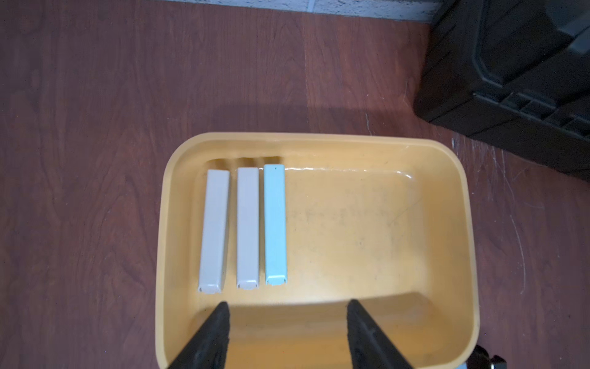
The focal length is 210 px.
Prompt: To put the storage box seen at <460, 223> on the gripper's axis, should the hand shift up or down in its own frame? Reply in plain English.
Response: In gripper coordinates, pointing straight at the storage box seen at <460, 223> requires the gripper to move down.

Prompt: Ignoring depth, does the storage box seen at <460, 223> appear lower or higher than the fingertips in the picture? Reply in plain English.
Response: The storage box seen at <460, 223> is higher in the picture.

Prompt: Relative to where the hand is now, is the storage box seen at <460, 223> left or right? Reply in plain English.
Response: To reach the storage box seen at <460, 223>, the hand has to go right.

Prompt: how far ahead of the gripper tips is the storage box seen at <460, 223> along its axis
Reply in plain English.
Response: Counting only the direction the gripper points, the storage box seen at <460, 223> is ahead of the jaw tips by 14.8 centimetres.

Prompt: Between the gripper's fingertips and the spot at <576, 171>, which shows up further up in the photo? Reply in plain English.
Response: The spot at <576, 171> is further up in the photo.

